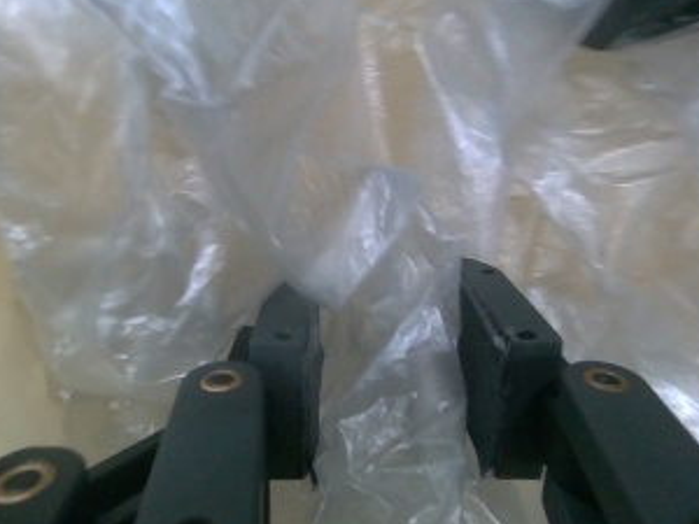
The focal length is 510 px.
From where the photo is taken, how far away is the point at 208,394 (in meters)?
0.068

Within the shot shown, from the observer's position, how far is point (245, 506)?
0.168ft

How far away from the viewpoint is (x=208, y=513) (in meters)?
0.050

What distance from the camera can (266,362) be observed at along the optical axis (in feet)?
0.255

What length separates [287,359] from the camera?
0.253ft
